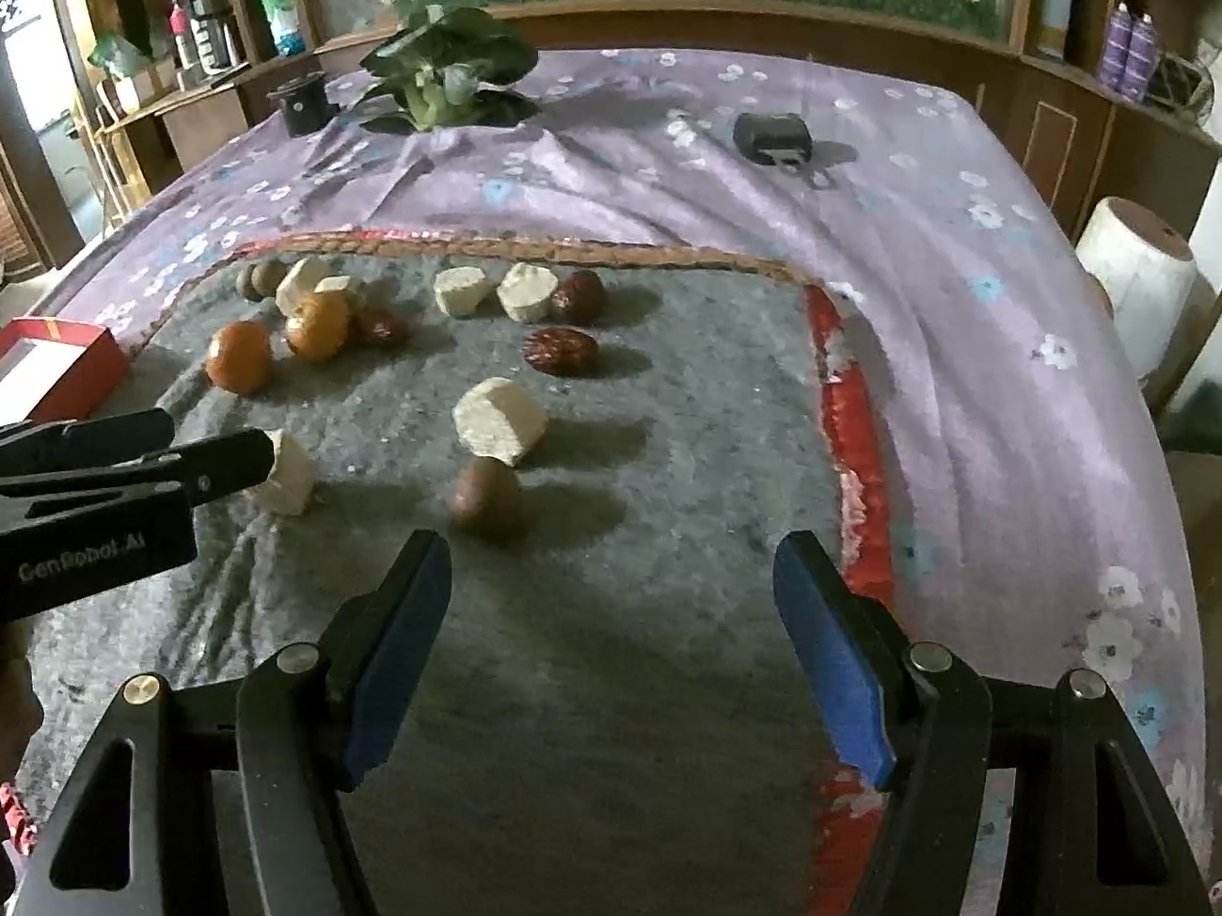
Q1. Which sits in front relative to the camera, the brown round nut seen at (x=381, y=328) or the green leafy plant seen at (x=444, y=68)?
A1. the brown round nut

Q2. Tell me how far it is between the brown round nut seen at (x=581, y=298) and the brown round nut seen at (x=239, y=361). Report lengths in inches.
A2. about 6.3 inches

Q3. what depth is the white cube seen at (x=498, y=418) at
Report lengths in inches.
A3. about 7.5 inches

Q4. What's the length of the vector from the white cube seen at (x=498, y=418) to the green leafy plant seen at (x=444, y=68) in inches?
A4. about 14.0 inches

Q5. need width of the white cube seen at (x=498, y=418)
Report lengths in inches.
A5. about 1.1 inches

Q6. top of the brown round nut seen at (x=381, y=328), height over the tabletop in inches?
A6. about 0.7 inches

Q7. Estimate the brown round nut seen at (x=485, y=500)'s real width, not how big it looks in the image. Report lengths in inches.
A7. about 0.9 inches

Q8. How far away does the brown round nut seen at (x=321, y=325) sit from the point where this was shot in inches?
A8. about 9.3 inches

